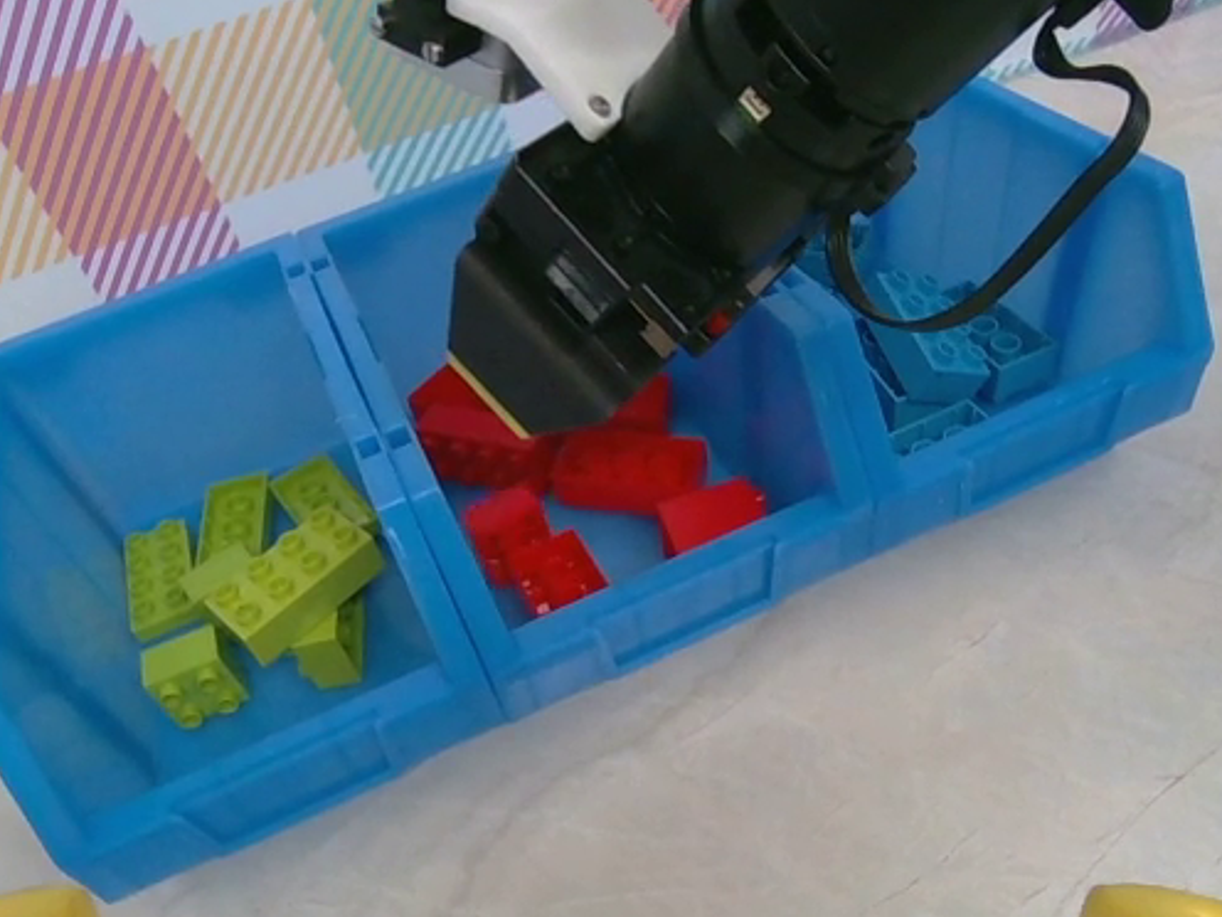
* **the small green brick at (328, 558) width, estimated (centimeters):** 3.5
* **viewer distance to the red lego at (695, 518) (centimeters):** 38.8
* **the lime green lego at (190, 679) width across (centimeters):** 3.3
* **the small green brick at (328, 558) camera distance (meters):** 0.379
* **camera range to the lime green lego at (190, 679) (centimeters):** 38.7
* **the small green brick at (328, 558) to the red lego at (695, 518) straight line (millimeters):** 146
